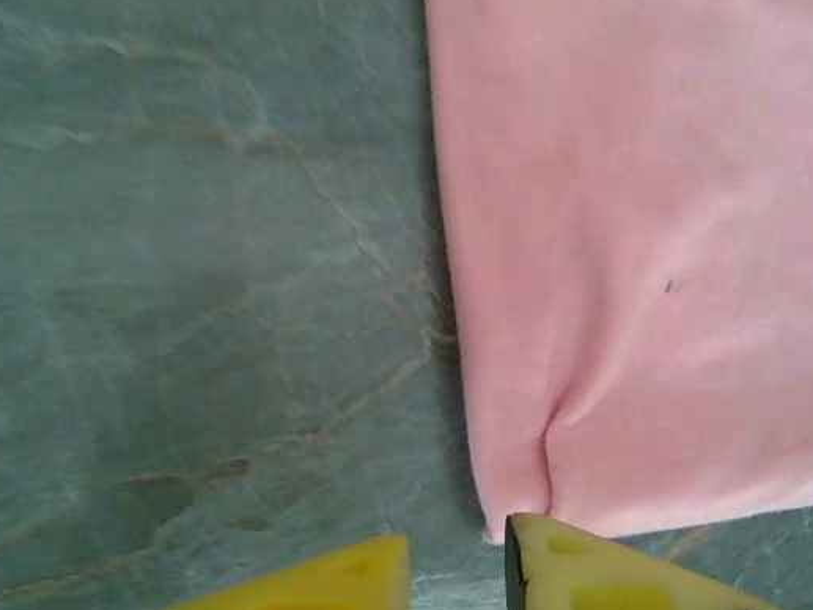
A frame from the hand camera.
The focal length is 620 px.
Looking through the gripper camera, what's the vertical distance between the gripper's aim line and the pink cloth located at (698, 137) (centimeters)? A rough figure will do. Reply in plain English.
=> It's 4 cm up.
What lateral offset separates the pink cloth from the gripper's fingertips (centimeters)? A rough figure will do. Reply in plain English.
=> Best guess: 7 cm to the right.
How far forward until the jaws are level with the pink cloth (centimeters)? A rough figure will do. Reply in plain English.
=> About 12 cm along the axis.
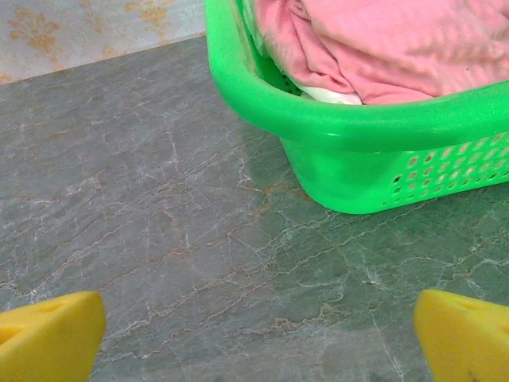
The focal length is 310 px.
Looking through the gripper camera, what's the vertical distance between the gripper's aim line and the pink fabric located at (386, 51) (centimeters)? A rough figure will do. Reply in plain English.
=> It's 7 cm up.
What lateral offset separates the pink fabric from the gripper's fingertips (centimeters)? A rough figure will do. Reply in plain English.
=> Best guess: 8 cm to the right.
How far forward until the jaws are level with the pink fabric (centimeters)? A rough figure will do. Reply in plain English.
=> About 14 cm along the axis.
